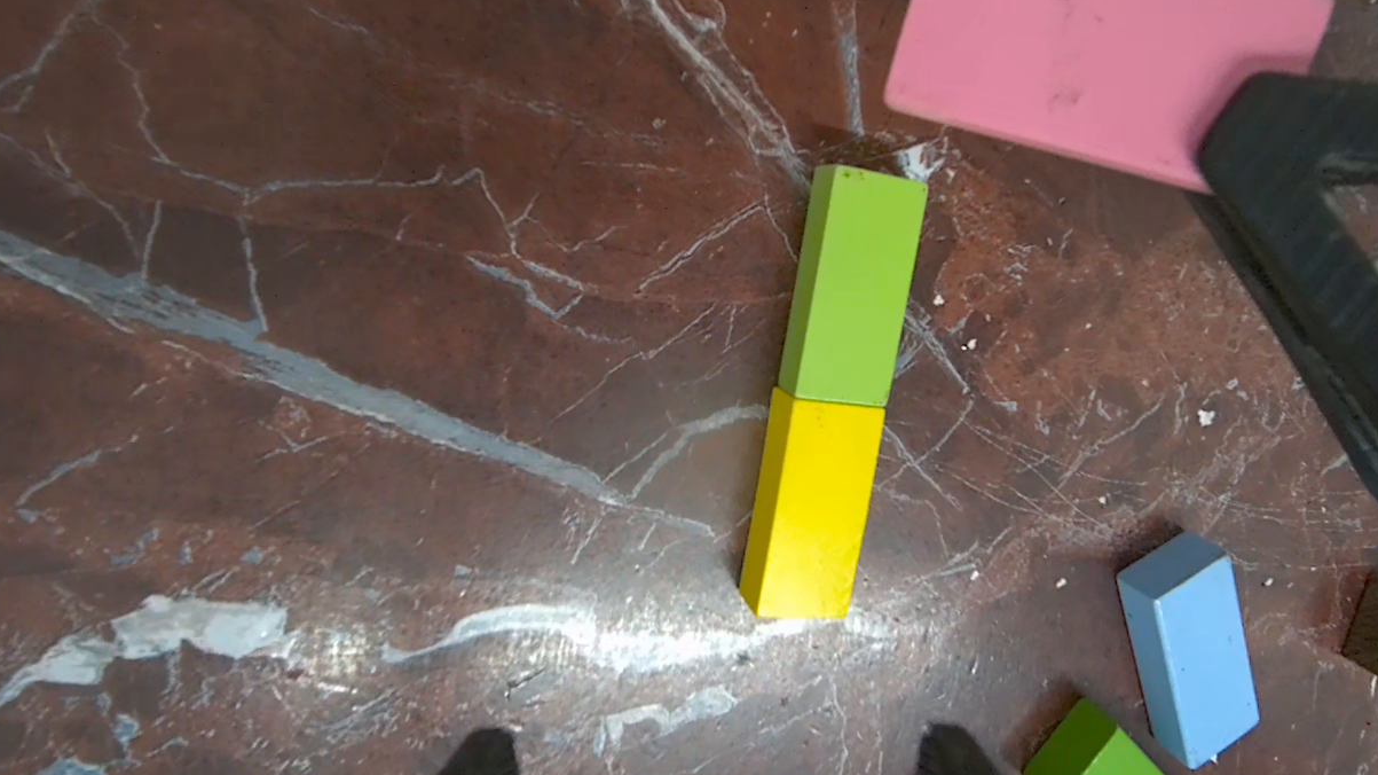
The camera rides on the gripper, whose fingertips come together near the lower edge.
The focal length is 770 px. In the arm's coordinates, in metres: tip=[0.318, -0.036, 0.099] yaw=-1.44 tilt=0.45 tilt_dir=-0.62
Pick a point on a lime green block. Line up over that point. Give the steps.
Lime green block: pixel (1093, 772)
Spot straight below the gripper: (598, 509)
Offset right in the image: about 0.137 m
Offset up in the image: about -0.085 m
Image right, in the arm's axes = (cos(yaw), sin(yaw)) = (cos(-1.44), sin(-1.44)) = (0.130, -0.991)
Image up, in the arm's axes = (-sin(yaw), cos(yaw)) = (0.991, 0.130)
Move = offset right * image right + offset up * image up = 0.137 * (0.130, -0.991) + (-0.085) * (0.991, 0.130) = (-0.066, -0.147) m
Target = tip + move = (0.318, -0.036) + (-0.066, -0.147) = (0.252, -0.183) m
Distance to move = sqrt((-0.066)^2 + (-0.147)^2) = 0.161 m
Lined up before moving (within 0.02 m)? 0.161 >= 0.02, so no
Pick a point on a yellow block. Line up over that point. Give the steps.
Yellow block: pixel (818, 456)
Spot straight below the gripper: (598, 509)
Offset right in the image: about 0.050 m
Offset up in the image: about 0.012 m
Image right, in the arm's axes = (cos(yaw), sin(yaw)) = (cos(-1.44), sin(-1.44)) = (0.130, -0.991)
Image up, in the arm's axes = (-sin(yaw), cos(yaw)) = (0.991, 0.130)
Move = offset right * image right + offset up * image up = 0.050 * (0.130, -0.991) + 0.012 * (0.991, 0.130) = (0.018, -0.048) m
Target = tip + move = (0.318, -0.036) + (0.018, -0.048) = (0.336, -0.084) m
Distance to move = sqrt(0.018^2 + (-0.048)^2) = 0.051 m
Lined up before moving (within 0.02 m)? 0.051 >= 0.02, so no
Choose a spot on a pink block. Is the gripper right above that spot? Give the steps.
Pink block: pixel (1078, 51)
Spot straight below the gripper: (598, 509)
Offset right in the image: about 0.068 m
Offset up in the image: about 0.088 m
Image right, in the arm's axes = (cos(yaw), sin(yaw)) = (cos(-1.44), sin(-1.44)) = (0.130, -0.991)
Image up, in the arm's axes = (-sin(yaw), cos(yaw)) = (0.991, 0.130)
Move = offset right * image right + offset up * image up = 0.068 * (0.130, -0.991) + 0.088 * (0.991, 0.130) = (0.096, -0.056) m
Target = tip + move = (0.318, -0.036) + (0.096, -0.056) = (0.414, -0.092) m
Distance to move = sqrt(0.096^2 + (-0.056)^2) = 0.111 m
Lined up (within 0.02 m)? 0.111 >= 0.02, so no
